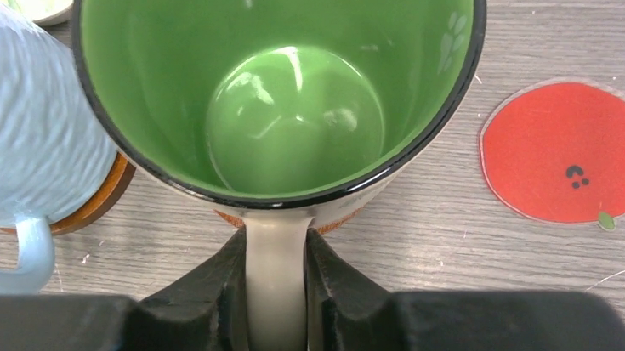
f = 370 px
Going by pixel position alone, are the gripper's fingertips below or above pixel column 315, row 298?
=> Above
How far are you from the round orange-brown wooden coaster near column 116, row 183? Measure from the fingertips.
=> Approximately 10.6 cm
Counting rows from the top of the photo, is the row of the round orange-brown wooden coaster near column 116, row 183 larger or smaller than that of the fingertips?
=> Smaller
